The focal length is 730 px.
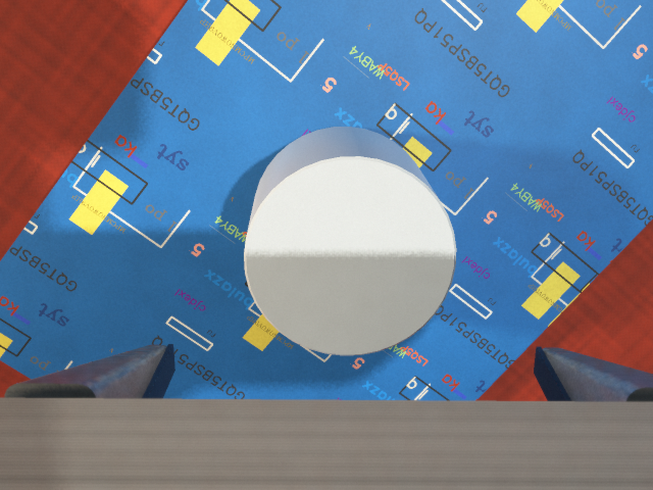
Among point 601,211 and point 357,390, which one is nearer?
point 601,211

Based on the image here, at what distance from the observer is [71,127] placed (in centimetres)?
25.3

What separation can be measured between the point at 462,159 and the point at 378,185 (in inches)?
2.26

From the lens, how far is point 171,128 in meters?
0.242

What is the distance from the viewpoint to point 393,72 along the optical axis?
23.8 centimetres

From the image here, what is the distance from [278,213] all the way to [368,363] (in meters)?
0.092

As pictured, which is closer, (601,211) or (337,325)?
(337,325)

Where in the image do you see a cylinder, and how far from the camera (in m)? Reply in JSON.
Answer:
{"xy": [347, 243], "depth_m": 0.208}

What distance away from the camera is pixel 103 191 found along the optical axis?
0.248 meters

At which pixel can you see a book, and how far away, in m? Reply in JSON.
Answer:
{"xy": [441, 80], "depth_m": 0.240}

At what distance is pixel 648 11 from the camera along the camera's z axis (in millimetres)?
234

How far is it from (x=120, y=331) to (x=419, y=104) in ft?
0.434

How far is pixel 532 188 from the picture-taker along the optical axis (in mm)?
253

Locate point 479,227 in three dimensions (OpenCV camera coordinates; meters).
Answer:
(0.054, -0.006, 0.257)

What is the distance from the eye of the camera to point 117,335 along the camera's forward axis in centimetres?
26.6

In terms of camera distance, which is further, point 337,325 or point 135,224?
point 135,224

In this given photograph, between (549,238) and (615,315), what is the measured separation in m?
0.052

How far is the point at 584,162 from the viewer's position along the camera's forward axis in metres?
0.251

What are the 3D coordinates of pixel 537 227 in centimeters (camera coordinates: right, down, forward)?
(7.5, -0.6, 25.8)
